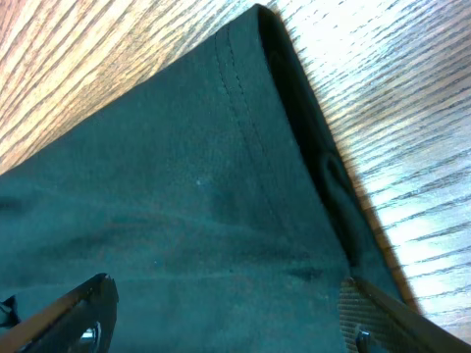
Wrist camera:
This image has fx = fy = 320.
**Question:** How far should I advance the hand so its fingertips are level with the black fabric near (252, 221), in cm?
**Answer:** Approximately 6.5 cm.

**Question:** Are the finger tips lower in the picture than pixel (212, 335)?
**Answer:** No.

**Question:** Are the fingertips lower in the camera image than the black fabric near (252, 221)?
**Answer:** Yes.

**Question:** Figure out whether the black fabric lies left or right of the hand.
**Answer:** I'm going with right.

